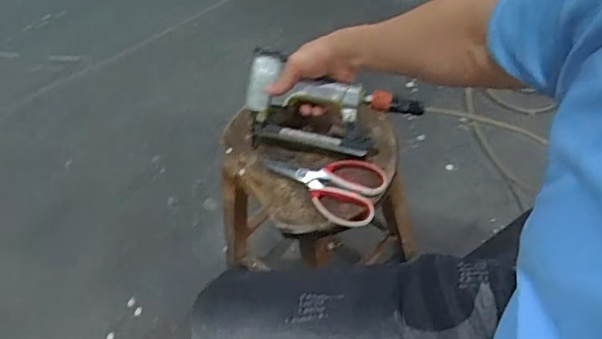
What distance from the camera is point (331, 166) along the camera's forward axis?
0.73 m

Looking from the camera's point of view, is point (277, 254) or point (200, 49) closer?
point (277, 254)

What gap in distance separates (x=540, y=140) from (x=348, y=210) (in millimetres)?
291

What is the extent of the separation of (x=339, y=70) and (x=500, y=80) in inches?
9.65

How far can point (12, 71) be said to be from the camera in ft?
5.02

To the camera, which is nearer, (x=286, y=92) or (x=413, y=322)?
(x=413, y=322)

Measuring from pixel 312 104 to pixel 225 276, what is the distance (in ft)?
0.95

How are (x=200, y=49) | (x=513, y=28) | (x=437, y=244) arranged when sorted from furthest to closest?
(x=200, y=49) → (x=437, y=244) → (x=513, y=28)

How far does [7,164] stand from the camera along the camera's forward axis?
134.1cm

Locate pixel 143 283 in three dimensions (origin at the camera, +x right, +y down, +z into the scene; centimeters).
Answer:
(-34.3, 24.7, 111.1)

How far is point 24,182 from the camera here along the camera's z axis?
1.35 metres

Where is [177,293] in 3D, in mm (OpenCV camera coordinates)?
(-274, 274, 1129)

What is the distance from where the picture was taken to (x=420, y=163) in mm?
1235

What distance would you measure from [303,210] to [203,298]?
0.20 m

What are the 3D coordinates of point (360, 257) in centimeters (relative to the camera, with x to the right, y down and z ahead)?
(12.6, 18.5, 107.8)

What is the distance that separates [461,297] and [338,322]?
124 mm

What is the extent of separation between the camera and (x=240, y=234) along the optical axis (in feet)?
3.31

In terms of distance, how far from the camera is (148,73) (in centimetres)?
156.1

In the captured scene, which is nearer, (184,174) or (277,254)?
(277,254)

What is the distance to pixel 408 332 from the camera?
49.4cm

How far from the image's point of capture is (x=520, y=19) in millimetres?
403

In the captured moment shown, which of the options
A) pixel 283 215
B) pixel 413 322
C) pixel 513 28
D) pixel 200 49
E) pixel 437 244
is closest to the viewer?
pixel 513 28

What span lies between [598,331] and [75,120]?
4.361 feet
